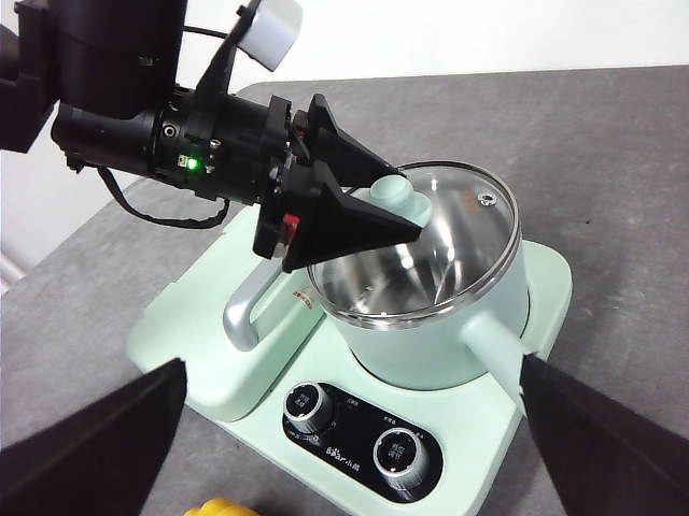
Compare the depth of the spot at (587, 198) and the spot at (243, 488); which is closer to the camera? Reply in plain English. The spot at (243, 488) is in front.
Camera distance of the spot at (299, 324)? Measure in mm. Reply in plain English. Looks like 419 millimeters.
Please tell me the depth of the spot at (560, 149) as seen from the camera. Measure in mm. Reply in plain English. 573 millimeters from the camera.
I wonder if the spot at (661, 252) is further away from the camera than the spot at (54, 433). yes
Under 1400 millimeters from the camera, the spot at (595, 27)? yes
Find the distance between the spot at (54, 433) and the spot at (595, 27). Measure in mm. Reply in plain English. 737 millimeters or so.
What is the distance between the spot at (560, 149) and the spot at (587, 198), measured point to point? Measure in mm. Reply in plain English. I'd say 92 millimeters.
